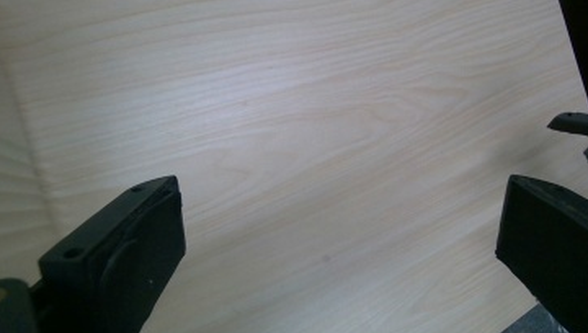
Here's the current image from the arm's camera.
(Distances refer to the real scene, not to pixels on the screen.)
**Question:** Please give distance of the spot at pixel [366, 149] from the spot at pixel [244, 66].
**Answer:** 12.4 centimeters

**Question:** Work out which of the spot at pixel [15, 150] and the spot at pixel [244, 66] is closer to the camera.
**Answer:** the spot at pixel [15, 150]

**Question:** Which object has the greater depth, the spot at pixel [48, 203] or the spot at pixel [265, 113]?
**Answer:** the spot at pixel [265, 113]

**Question:** Distance of the spot at pixel [366, 149] from the lens?
**Answer:** 30.7 centimeters

**Question:** Find the depth of the spot at pixel [69, 79].
**Answer:** 23.5 centimeters

**Question:** What's the depth to the spot at pixel [361, 116]?
**Answer:** 30.8 centimeters

